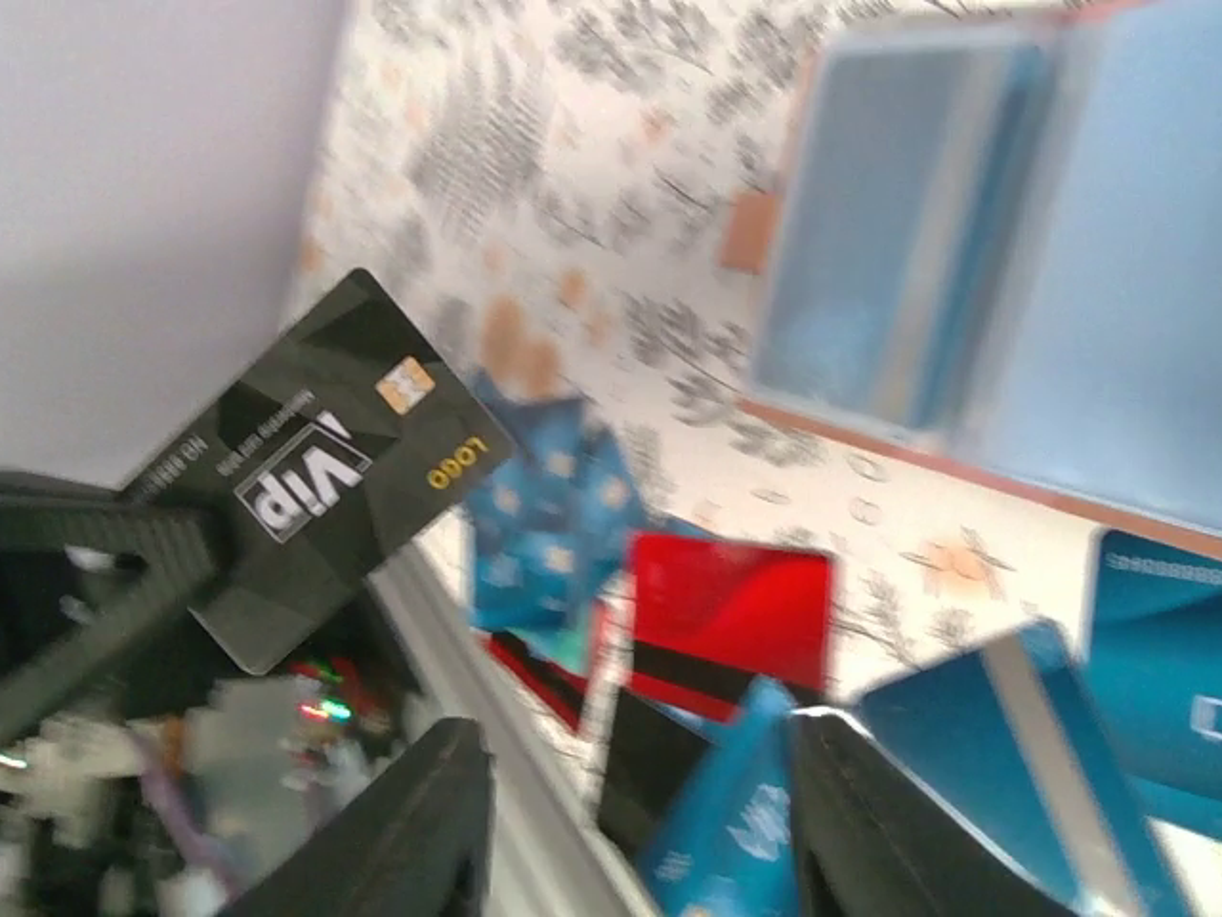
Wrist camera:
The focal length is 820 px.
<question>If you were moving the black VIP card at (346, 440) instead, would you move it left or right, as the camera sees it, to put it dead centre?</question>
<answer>right</answer>
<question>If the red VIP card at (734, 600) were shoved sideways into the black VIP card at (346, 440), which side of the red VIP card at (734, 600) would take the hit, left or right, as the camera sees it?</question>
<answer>left</answer>
